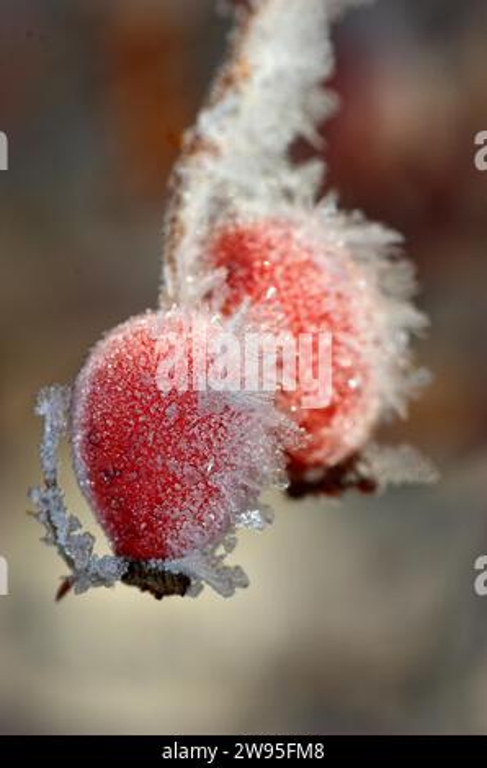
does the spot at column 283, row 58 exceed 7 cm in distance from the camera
yes

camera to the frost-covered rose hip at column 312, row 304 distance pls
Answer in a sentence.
Seen from the camera, the frost-covered rose hip at column 312, row 304 lies at a depth of 8.9 cm.

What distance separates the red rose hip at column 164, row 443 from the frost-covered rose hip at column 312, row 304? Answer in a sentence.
Between the red rose hip at column 164, row 443 and the frost-covered rose hip at column 312, row 304, the distance is 1.4 cm.

